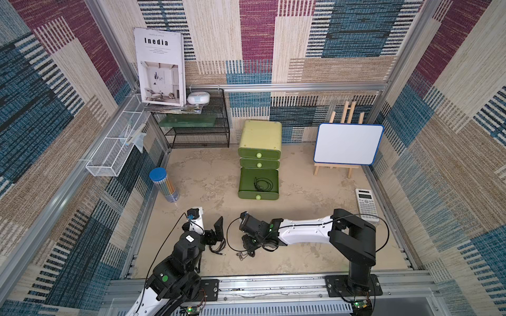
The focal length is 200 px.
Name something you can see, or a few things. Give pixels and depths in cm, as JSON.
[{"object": "top green drawer", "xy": [249, 153], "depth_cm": 92.3}, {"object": "middle green drawer", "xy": [250, 162], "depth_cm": 98.3}, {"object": "green drawer cabinet", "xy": [259, 150], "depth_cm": 92.5}, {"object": "white wire basket", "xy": [108, 161], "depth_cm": 70.7}, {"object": "pencil cup blue lid", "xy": [159, 176], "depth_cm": 84.9}, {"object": "green tray on shelf", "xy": [186, 121], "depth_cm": 95.1}]
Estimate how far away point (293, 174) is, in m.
1.083
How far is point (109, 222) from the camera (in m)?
0.778
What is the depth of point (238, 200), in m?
0.992
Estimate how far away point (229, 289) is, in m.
0.766
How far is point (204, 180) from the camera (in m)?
1.076
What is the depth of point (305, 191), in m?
1.022
